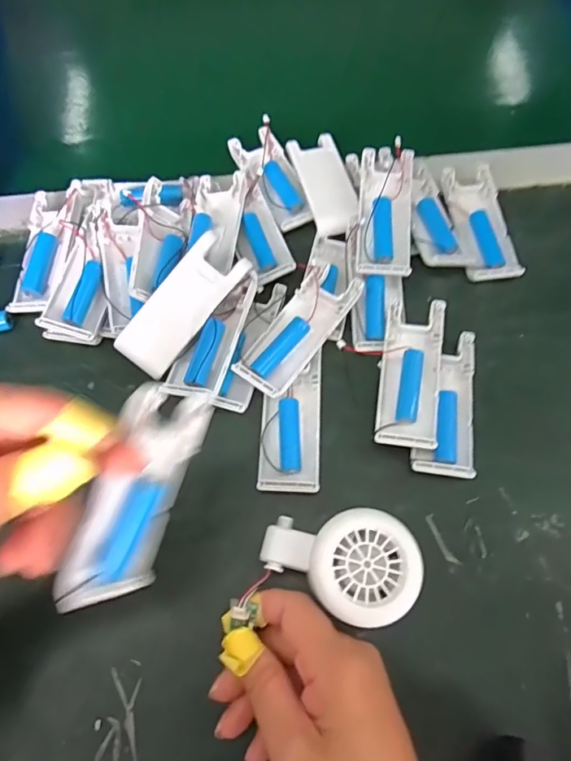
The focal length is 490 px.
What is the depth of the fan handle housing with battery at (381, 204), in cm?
36.6
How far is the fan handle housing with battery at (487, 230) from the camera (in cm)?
39.8
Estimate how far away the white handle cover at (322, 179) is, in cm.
40.8
